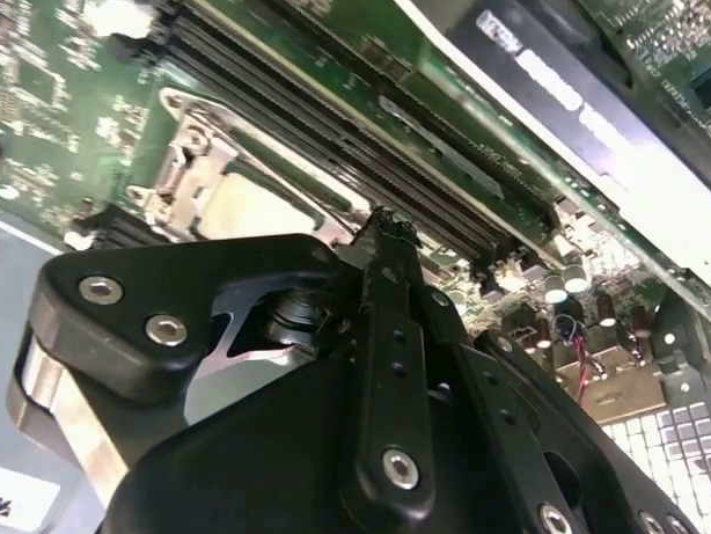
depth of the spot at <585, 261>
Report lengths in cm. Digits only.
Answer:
17.8
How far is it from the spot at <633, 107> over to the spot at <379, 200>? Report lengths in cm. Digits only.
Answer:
11.1
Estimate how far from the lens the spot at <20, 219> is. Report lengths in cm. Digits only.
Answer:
22.4
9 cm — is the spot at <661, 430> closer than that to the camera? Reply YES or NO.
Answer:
NO
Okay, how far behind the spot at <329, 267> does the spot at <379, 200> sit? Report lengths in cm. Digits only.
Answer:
6.4
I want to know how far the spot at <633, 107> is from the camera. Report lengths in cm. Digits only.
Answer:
6.5
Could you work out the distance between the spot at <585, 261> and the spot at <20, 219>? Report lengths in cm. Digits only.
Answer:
26.0
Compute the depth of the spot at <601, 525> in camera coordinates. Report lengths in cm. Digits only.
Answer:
7.8
